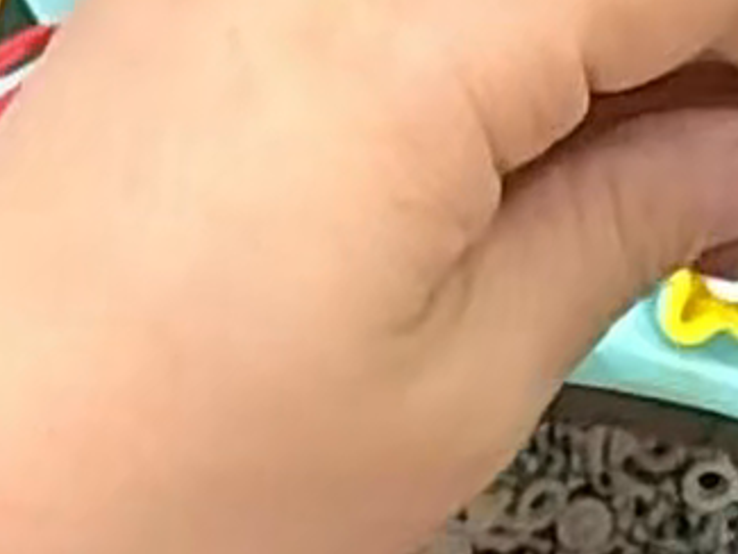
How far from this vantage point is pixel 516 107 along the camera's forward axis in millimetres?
164

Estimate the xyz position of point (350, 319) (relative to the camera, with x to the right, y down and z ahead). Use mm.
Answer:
(-2, 4, 164)

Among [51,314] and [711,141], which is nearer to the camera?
[51,314]

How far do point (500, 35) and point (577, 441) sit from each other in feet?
0.487

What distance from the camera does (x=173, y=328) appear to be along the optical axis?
0.538 ft

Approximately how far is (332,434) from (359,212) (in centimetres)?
2.2

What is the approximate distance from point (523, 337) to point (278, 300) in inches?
1.14

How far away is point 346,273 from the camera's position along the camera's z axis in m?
0.162

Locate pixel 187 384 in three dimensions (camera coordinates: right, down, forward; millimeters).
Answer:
(-17, 10, 164)

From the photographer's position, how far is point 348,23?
16.1 centimetres

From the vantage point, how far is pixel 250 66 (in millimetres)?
163

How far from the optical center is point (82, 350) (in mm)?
165

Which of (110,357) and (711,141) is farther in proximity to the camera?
(711,141)

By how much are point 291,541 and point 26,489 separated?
2.5 cm

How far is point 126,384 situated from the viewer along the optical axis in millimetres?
165

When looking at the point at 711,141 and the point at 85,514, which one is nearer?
the point at 85,514

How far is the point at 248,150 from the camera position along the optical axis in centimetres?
16.2

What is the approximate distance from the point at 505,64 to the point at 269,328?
0.107 ft

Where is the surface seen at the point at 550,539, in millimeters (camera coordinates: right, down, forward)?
(31, 45, 301)

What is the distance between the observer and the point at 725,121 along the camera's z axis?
7.53 inches
